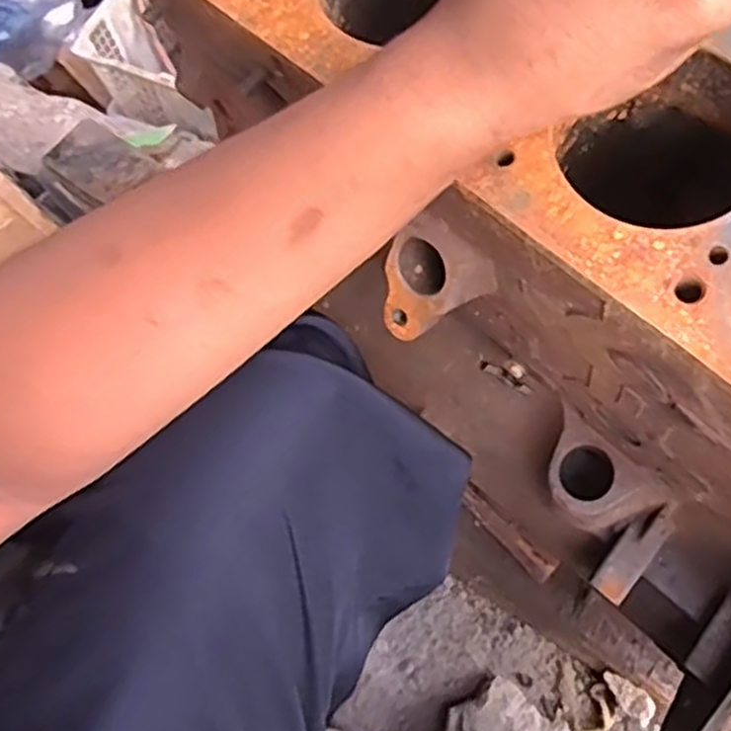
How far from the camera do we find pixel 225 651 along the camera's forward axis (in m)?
0.36

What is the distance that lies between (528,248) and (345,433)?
0.12 m

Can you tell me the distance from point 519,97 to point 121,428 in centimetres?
18.2

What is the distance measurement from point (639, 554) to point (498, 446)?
114 millimetres

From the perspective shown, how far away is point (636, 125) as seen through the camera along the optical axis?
31.8 centimetres

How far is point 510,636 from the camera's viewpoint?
69.7 cm

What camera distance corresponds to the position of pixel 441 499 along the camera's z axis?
1.272 ft

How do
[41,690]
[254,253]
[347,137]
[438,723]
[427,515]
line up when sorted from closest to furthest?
[347,137] → [254,253] → [41,690] → [427,515] → [438,723]

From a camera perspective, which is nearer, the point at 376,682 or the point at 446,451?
the point at 446,451

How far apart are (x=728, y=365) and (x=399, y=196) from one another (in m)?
0.12

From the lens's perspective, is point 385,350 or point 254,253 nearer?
point 254,253

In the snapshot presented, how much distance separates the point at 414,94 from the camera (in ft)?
0.69

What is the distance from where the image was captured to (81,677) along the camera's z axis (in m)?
0.34

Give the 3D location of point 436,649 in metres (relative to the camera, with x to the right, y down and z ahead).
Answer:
(0.070, 0.248, 0.708)

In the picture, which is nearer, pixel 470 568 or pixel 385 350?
pixel 385 350

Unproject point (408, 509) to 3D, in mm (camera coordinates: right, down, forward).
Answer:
(24, 67, 380)

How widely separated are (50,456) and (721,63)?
0.921 feet

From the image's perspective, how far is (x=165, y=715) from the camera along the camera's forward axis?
1.161 feet

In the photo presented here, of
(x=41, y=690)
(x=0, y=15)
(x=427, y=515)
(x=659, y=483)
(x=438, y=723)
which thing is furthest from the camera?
(x=0, y=15)

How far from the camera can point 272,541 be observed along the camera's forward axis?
0.35 meters

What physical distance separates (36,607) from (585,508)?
273 mm

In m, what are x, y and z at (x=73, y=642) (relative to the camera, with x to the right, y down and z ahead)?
(-0.108, 0.105, 0.337)

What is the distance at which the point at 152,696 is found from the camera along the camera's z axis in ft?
1.15
